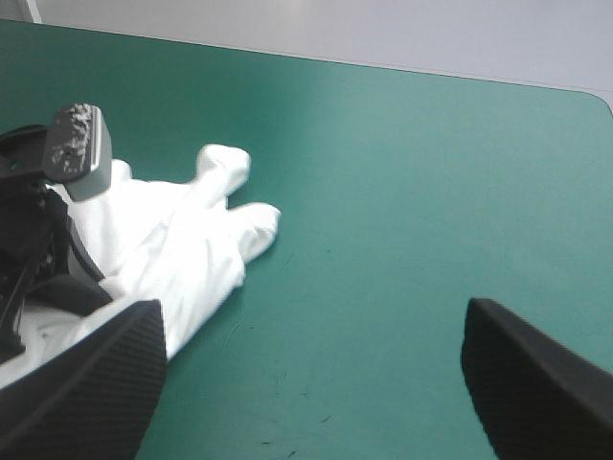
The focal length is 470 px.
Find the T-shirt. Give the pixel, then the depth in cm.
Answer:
(188,243), 42.6 cm

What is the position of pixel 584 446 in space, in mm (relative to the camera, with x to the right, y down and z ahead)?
(42, 36, 72)

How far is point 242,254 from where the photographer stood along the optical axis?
43.1 centimetres

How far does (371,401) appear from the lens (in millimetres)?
349

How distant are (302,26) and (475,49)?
29.3 centimetres

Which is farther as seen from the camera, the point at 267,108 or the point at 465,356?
the point at 267,108

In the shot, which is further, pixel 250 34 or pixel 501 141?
pixel 250 34

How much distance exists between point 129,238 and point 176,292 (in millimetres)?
68

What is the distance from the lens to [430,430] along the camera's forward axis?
0.337 m

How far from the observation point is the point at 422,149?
0.581m

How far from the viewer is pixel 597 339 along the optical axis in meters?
0.398

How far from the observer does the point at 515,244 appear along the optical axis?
0.473 m

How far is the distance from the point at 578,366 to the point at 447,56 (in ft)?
2.484

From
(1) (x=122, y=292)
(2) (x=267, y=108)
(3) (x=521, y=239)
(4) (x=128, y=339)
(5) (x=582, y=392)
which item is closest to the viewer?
(5) (x=582, y=392)

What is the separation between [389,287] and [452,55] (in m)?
0.499

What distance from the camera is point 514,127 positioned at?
0.626m

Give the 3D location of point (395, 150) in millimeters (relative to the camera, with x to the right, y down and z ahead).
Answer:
(109, -69, 576)

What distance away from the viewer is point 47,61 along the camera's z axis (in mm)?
676
